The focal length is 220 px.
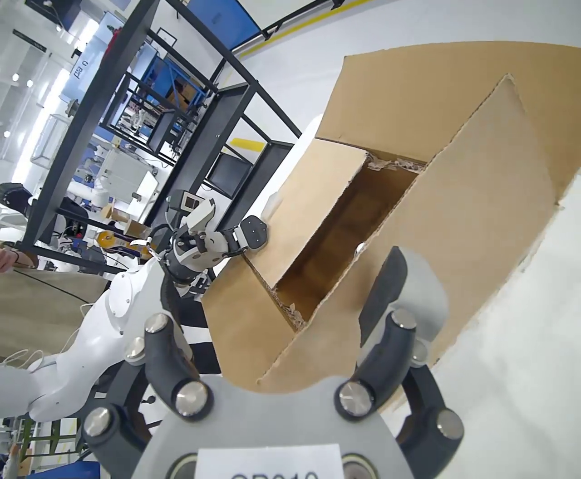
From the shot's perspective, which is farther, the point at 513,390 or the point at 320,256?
the point at 320,256

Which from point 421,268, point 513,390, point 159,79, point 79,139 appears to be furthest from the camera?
point 159,79

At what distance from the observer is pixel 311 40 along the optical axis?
83.03 inches

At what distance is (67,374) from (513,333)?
2.297 ft

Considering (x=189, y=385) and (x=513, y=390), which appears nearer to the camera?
(x=189, y=385)

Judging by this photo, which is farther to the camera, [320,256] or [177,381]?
[320,256]

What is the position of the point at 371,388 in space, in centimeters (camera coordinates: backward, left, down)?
(-6.0, -2.4, 4.1)

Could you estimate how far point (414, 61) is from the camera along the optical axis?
235mm

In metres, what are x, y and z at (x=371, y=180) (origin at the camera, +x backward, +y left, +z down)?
(-0.346, -0.139, -0.093)

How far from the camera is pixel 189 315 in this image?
0.96 m

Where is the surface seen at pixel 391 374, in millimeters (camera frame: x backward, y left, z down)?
(-61, -30, 38)

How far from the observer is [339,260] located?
42.9cm

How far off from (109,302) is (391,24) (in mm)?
2283

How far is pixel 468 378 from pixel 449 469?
111 mm

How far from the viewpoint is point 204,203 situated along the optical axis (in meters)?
0.26

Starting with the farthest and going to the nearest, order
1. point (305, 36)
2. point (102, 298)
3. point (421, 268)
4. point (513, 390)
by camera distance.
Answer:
point (305, 36)
point (102, 298)
point (513, 390)
point (421, 268)

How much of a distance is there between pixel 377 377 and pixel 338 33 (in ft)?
8.66

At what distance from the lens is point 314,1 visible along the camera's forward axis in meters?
2.10

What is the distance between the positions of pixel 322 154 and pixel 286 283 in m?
0.21

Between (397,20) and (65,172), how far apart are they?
218.3 centimetres

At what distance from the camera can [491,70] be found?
6.98 inches

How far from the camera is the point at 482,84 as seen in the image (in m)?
0.18

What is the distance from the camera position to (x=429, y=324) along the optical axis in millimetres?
74
